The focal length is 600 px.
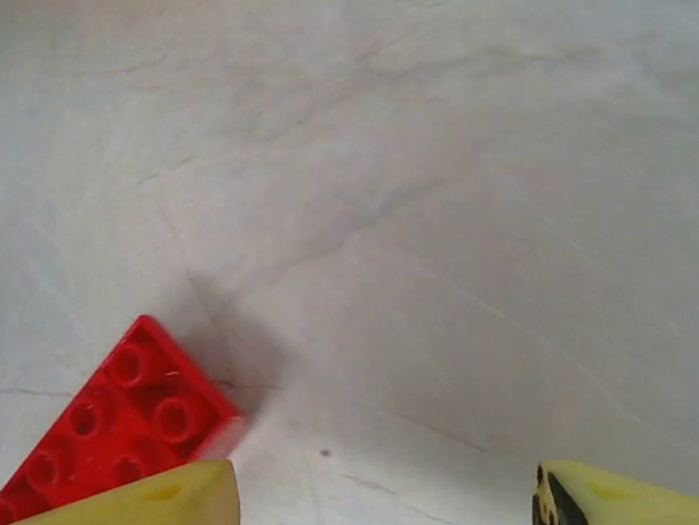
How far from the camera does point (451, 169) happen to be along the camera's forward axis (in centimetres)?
13.3

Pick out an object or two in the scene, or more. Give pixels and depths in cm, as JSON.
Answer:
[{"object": "flat red brick", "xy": [115, 424], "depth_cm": 13.3}, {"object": "table", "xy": [505, 126], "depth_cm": 13.0}]

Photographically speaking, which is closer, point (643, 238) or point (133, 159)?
point (643, 238)

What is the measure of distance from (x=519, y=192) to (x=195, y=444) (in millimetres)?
87

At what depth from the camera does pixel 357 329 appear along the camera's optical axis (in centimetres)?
13.7

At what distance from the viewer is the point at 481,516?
0.124m

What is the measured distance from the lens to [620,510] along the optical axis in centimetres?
7.0

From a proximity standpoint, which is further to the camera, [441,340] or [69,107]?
[69,107]

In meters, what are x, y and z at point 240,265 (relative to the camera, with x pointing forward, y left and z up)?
(0.149, 0.026, -0.001)

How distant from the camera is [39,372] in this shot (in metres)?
0.167

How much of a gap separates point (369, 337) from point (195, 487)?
63 mm

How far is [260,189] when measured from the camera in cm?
14.9

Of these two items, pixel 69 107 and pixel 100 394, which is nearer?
pixel 100 394

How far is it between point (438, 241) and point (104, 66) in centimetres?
10.6

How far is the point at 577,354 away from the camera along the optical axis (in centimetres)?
12.1

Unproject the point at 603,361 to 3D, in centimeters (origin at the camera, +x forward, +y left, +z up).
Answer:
(11.9, -5.1, -2.0)

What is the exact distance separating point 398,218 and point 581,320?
0.045 m

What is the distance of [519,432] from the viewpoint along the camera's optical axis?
123mm
